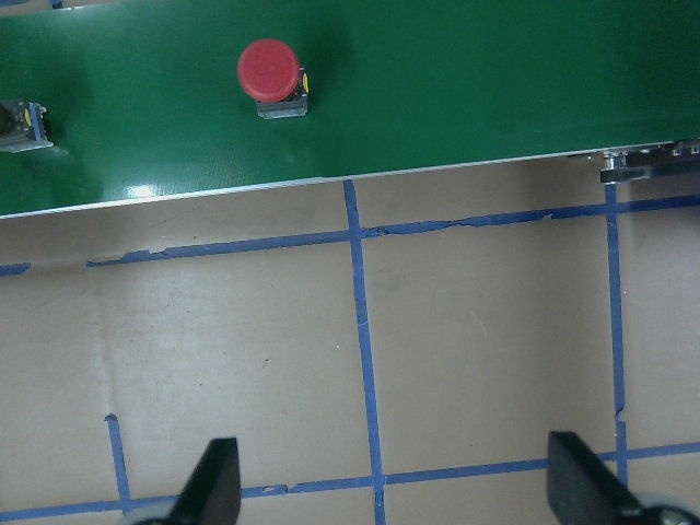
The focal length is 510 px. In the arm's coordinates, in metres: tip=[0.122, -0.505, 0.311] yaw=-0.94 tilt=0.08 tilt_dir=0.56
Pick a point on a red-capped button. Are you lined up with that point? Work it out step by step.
Red-capped button: at (269, 69)
Spot straight below the gripper: (364, 313)
Offset right in the picture ~ -0.060 m
Offset up in the picture ~ 0.176 m
Picture right, in the arm's axes = (cos(yaw), sin(yaw)) = (cos(-0.94), sin(-0.94)) = (0.590, -0.808)
Picture up, in the arm's axes = (-sin(yaw), cos(yaw)) = (0.808, 0.590)
Move = offset right * picture right + offset up * picture up = -0.060 * (0.590, -0.808) + 0.176 * (0.808, 0.590) = (0.107, 0.152) m
Goal = tip + move = (0.122, -0.505) + (0.107, 0.152) = (0.229, -0.353) m
Length of the move = sqrt(0.107**2 + 0.152**2) = 0.186 m
Lined up (within 0.02 m)? 0.186 >= 0.02, so no
